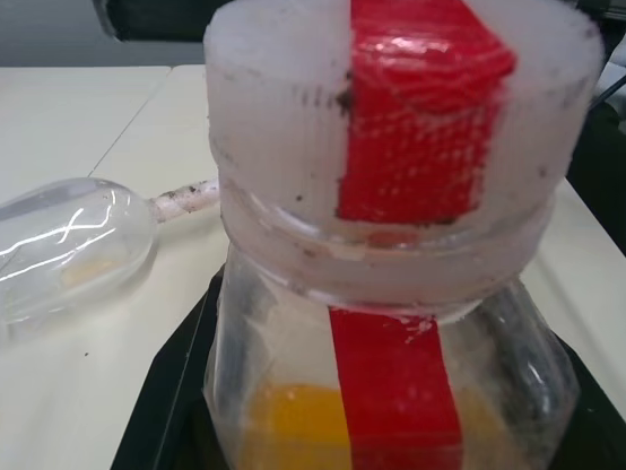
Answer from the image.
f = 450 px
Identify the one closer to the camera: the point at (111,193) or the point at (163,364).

point at (163,364)

